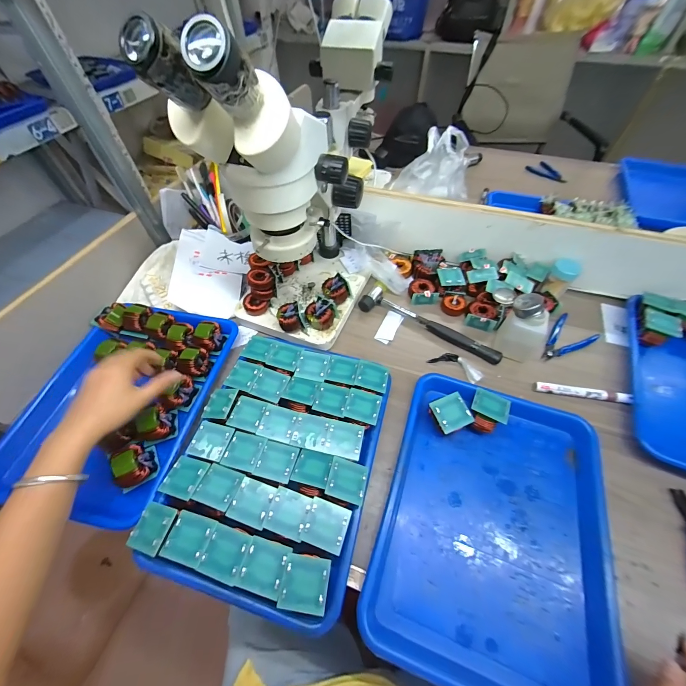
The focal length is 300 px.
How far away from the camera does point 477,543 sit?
0.363 meters

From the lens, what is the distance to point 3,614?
0.861ft

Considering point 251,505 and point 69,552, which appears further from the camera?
point 69,552

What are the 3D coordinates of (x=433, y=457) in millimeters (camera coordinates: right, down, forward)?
(127, 161, 421)

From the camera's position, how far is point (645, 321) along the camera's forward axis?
552 millimetres

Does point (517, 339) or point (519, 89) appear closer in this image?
point (517, 339)

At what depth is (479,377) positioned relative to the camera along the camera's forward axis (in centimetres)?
48.4

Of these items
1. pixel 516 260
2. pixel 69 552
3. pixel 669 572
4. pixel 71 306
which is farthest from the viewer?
pixel 69 552

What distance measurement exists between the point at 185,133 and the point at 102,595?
1.278 metres

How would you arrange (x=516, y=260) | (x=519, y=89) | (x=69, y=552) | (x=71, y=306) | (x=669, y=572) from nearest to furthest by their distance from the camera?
(x=669, y=572) < (x=71, y=306) < (x=516, y=260) < (x=69, y=552) < (x=519, y=89)

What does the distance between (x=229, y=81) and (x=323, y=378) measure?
1.118ft

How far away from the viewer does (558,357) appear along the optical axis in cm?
53.1

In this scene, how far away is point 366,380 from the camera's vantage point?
43.8 cm

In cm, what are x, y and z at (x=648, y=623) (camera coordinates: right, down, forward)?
(33.1, 30.3, 32.5)

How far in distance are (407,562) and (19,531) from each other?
1.290 ft

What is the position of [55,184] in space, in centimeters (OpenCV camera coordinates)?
(-123.4, -68.1, 128.7)

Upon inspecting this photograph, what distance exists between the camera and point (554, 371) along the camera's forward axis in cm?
51.5

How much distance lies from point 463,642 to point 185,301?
2.017 feet

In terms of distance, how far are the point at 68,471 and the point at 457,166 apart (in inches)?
32.66

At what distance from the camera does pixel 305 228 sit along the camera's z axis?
43.2 centimetres

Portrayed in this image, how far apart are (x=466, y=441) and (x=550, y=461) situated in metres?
0.115

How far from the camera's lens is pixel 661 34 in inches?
58.77

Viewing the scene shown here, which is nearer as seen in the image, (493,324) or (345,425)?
(345,425)
